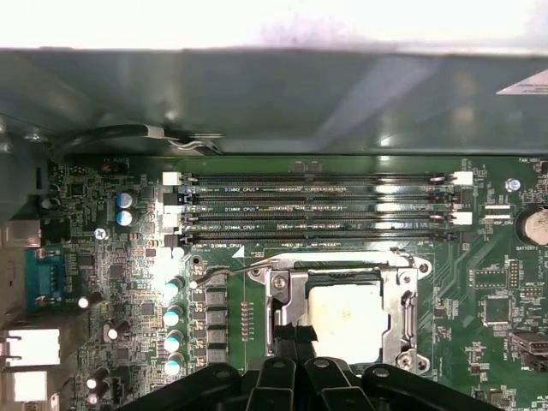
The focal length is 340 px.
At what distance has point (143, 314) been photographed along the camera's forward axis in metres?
0.185

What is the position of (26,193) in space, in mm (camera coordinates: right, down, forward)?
(-98, -6, 132)

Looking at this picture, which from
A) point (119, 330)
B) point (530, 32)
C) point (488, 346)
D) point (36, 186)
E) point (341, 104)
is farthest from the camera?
point (488, 346)

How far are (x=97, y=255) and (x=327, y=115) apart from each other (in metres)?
0.145

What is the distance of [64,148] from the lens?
121mm

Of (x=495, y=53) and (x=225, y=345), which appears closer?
(x=495, y=53)

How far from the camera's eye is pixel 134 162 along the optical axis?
7.19 inches

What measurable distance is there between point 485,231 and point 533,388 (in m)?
0.099

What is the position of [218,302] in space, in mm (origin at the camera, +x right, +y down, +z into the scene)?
(-29, 50, 181)

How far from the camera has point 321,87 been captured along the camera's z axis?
87 mm

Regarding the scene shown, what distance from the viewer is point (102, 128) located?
0.122 m

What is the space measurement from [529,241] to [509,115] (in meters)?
0.120

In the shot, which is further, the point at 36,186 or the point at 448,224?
the point at 448,224

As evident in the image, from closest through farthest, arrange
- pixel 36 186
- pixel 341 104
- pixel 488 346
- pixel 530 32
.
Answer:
pixel 530 32 < pixel 341 104 < pixel 36 186 < pixel 488 346

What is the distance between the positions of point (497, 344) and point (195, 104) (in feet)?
0.702

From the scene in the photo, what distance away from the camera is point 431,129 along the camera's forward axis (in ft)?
0.434

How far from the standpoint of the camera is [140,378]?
18.6cm

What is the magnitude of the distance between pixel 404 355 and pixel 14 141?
0.210 m

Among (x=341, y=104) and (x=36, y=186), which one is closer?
(x=341, y=104)

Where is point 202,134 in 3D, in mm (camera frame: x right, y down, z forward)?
(-32, -33, 150)

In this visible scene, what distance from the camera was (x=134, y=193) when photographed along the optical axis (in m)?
0.182

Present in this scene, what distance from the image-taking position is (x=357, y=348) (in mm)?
184

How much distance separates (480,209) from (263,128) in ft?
0.464
